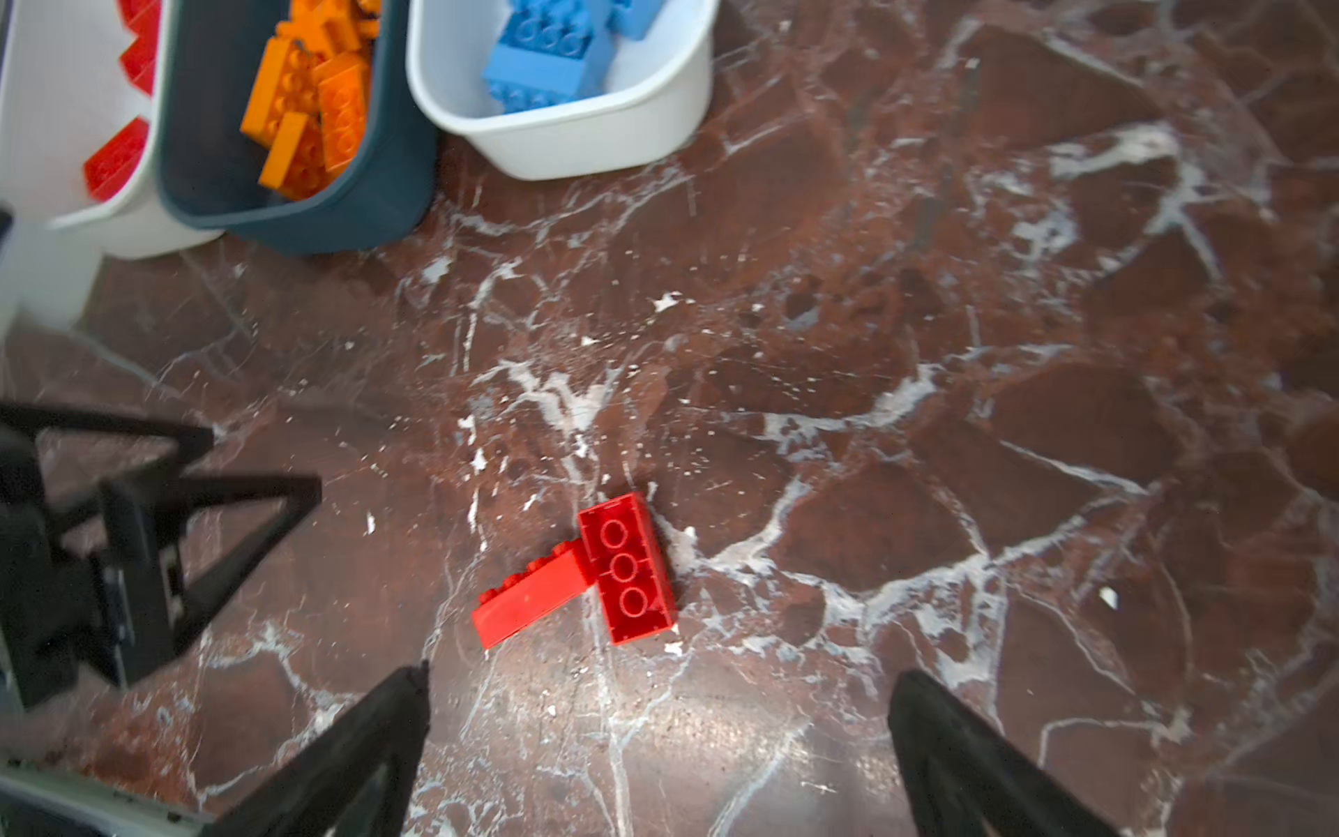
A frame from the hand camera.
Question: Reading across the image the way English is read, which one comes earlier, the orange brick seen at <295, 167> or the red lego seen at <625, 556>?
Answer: the orange brick

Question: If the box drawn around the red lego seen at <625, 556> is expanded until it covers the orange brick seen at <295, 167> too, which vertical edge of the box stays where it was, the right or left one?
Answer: right

